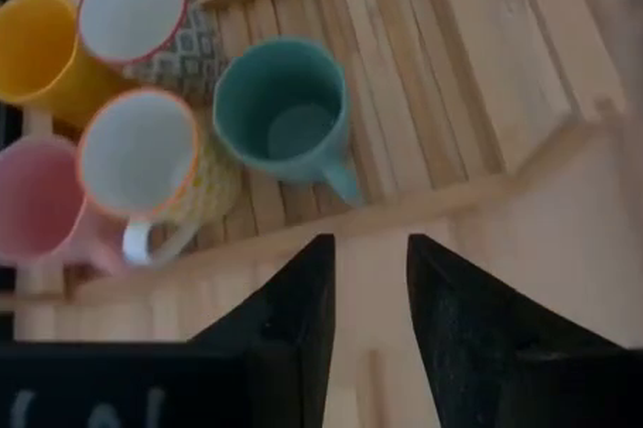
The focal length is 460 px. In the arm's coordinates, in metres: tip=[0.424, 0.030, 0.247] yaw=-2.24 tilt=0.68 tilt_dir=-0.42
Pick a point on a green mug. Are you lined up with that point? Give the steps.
Green mug: at (290, 103)
Going straight down, the gripper lands at: (418, 304)
Offset right in the image ≈ -0.094 m
Offset up in the image ≈ 0.160 m
Image right, in the arm's axes = (cos(yaw), sin(yaw)) = (cos(-2.24), sin(-2.24)) = (-0.620, -0.784)
Image up, in the arm's axes = (-sin(yaw), cos(yaw)) = (0.784, -0.620)
Move = offset right · image right + offset up · image up = -0.094 · (-0.620, -0.784) + 0.160 · (0.784, -0.620) = (0.184, -0.026) m
Target = tip + move = (0.424, 0.030) + (0.184, -0.026) = (0.608, 0.004) m
Length of the move = √(0.184² + (-0.026)²) = 0.186 m
Lined up (within 0.02 m)? 0.186 ≥ 0.02, so no
